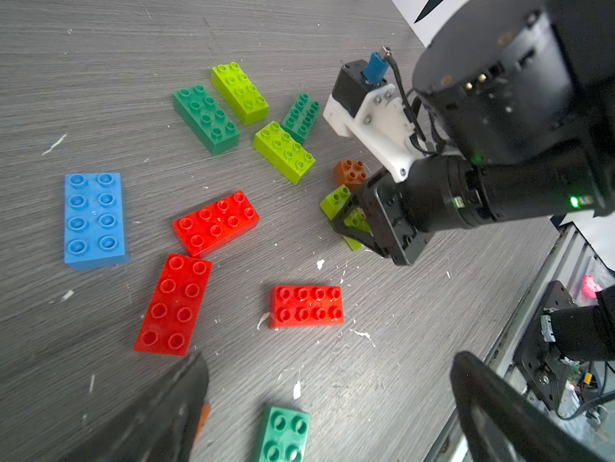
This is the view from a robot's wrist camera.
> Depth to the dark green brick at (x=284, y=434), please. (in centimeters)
18.1 cm
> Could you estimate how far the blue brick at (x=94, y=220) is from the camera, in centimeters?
18.1 cm
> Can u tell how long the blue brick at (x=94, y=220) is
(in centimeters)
6.6 cm
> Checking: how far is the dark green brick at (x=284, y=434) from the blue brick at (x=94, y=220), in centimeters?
19.4 cm
